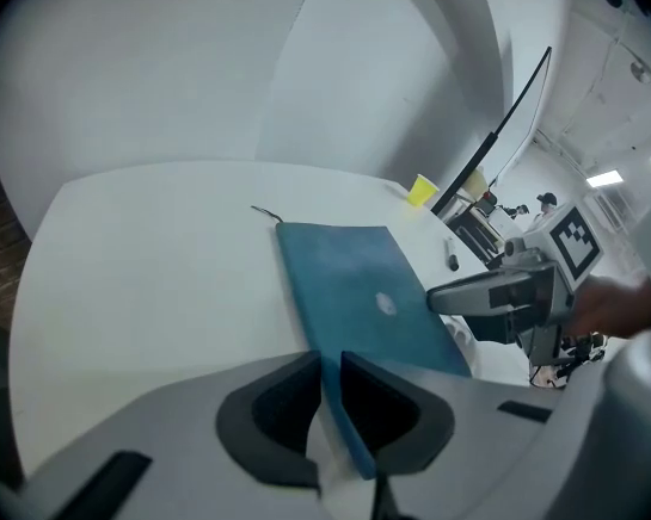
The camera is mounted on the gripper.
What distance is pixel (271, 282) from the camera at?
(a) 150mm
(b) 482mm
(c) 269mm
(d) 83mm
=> (a) 150mm
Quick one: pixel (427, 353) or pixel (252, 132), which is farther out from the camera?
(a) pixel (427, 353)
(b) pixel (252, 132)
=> (b) pixel (252, 132)
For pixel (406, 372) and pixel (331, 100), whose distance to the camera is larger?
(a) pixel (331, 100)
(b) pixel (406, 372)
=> (a) pixel (331, 100)
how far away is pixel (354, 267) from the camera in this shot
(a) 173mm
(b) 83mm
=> (a) 173mm
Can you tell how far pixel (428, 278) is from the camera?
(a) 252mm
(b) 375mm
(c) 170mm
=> (a) 252mm
